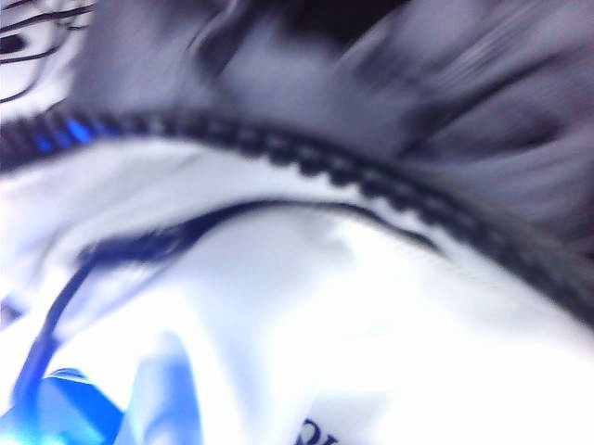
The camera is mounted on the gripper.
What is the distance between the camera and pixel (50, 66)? Approximately 492 mm.
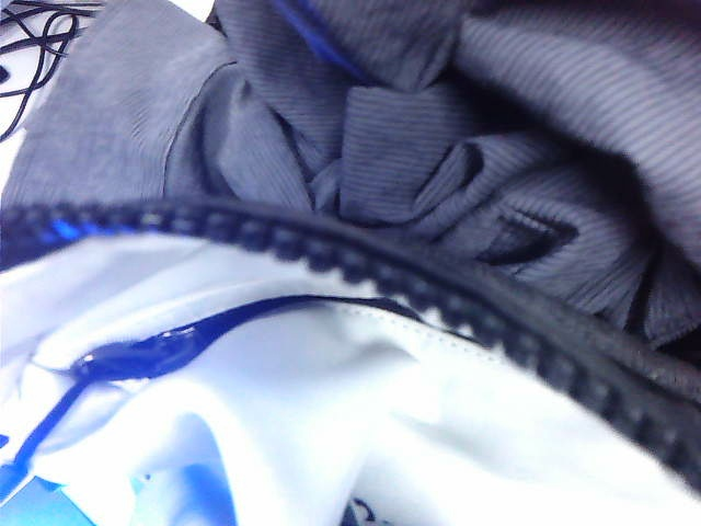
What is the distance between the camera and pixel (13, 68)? Approximately 477 mm.
